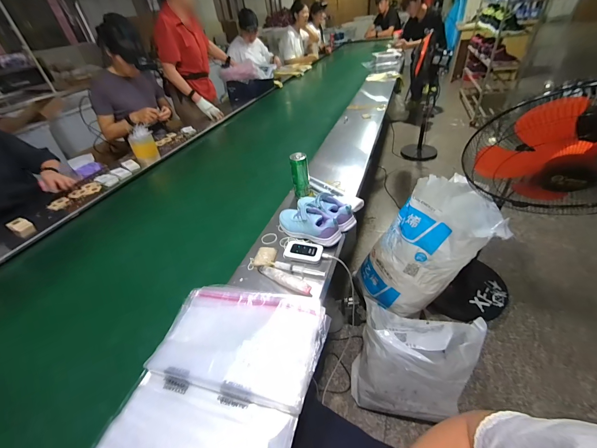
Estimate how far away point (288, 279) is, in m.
0.65
